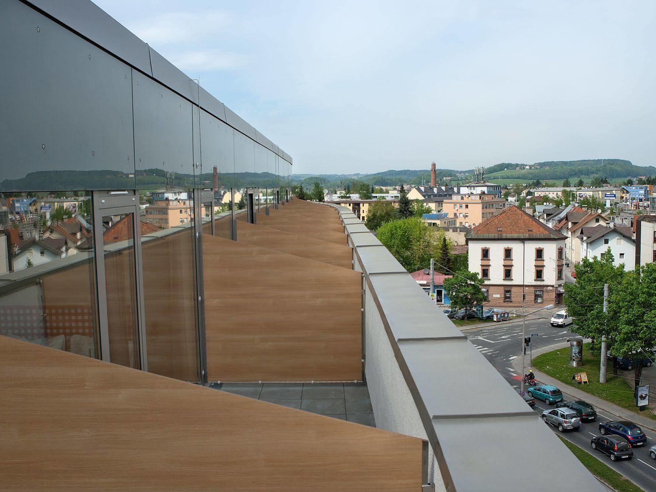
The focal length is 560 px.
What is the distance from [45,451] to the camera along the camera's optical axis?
2113 millimetres

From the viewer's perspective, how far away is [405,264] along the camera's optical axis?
60.3m

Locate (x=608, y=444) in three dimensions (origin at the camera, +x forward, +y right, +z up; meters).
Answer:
(21.28, 10.51, -7.46)

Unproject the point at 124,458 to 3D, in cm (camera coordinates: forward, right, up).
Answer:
(214, -78, -81)

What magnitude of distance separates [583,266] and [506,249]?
344 inches

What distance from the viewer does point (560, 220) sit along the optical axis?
79.6m

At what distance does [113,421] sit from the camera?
213cm

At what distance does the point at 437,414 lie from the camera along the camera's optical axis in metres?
1.83

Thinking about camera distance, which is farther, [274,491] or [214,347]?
[214,347]

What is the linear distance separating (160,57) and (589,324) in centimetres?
3033

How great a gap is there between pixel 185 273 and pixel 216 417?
2787mm

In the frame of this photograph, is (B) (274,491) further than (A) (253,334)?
No

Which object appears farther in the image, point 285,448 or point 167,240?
point 167,240

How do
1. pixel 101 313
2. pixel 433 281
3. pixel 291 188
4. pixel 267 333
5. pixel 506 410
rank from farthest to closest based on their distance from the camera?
pixel 433 281, pixel 291 188, pixel 267 333, pixel 101 313, pixel 506 410

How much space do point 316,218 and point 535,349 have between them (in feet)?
86.8

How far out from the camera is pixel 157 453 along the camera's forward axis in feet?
7.09

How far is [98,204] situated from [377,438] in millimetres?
1894

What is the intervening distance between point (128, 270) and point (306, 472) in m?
1.91

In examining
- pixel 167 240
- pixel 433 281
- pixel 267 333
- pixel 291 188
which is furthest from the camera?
pixel 433 281

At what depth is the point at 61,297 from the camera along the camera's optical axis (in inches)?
105

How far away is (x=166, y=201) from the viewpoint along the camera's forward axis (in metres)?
4.21

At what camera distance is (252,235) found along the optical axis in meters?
7.66

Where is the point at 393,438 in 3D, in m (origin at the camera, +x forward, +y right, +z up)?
(2.08, 0.24, -0.71)
